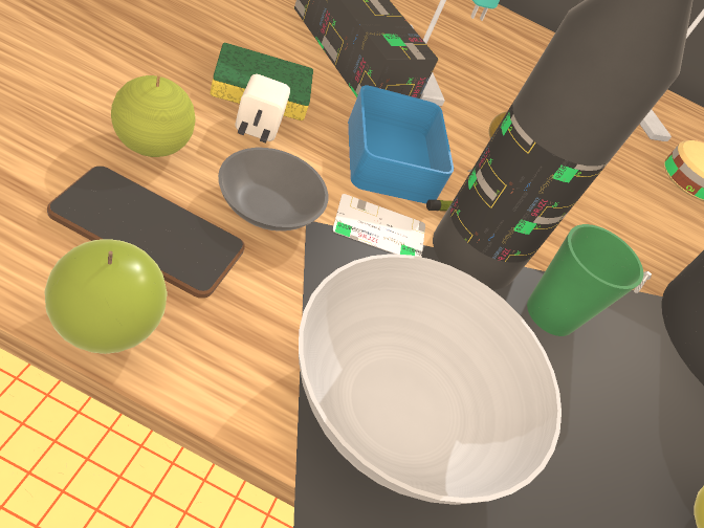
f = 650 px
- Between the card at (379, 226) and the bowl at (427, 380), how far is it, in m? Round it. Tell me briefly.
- Somewhere around 0.16 m.
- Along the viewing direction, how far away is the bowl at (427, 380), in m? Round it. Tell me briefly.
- I'd estimate 0.50 m.
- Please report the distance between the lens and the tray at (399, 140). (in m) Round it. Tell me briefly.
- Roughly 0.70 m from the viewpoint.
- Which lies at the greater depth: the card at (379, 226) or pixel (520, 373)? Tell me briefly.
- That would be the card at (379, 226).
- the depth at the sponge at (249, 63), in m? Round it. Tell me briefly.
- Depth: 0.66 m.
